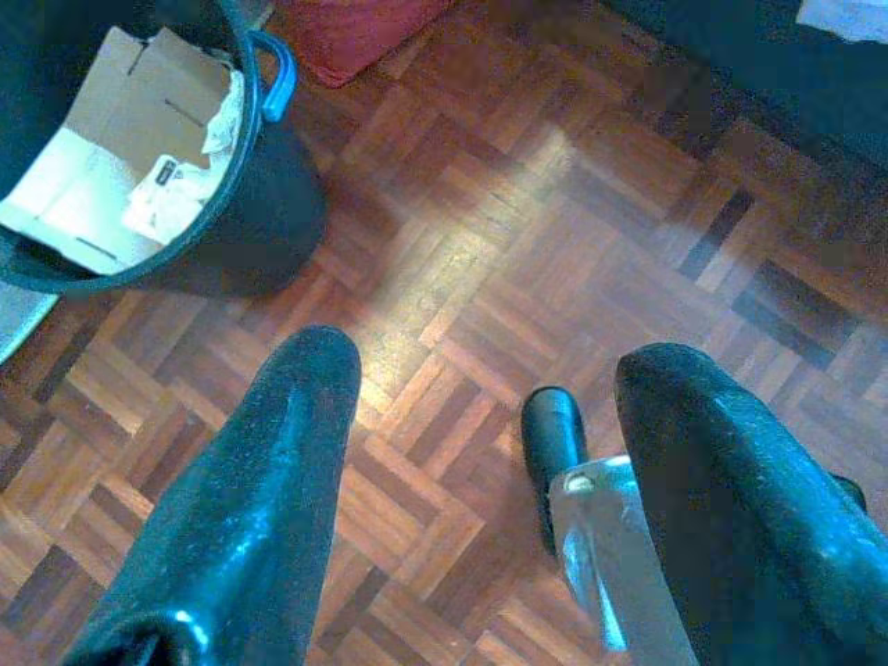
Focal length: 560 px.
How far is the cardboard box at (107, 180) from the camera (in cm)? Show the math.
Actual size ~ 22.7 cm
Endpoints: (62, 253), (193, 47)
Size in the image = sqrt((193 - 62)**2 + (253 - 47)**2) = 244 px
Distance = focal length * actual size / size in the image = 560 * 22.7 / 244 = 52.1 cm
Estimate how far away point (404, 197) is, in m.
0.696
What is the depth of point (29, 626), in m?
0.705
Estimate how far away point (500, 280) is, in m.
0.674
